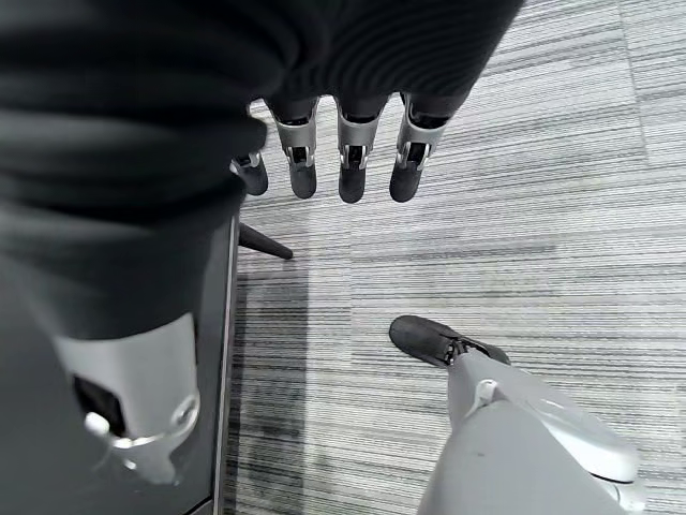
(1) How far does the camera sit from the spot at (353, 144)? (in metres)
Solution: 0.157
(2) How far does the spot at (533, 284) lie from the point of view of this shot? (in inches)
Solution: 20.8
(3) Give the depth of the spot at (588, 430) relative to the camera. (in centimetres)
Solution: 20.6
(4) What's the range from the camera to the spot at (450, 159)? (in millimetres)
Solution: 597
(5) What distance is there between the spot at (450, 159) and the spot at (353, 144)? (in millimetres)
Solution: 505
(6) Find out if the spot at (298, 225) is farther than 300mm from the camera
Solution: yes
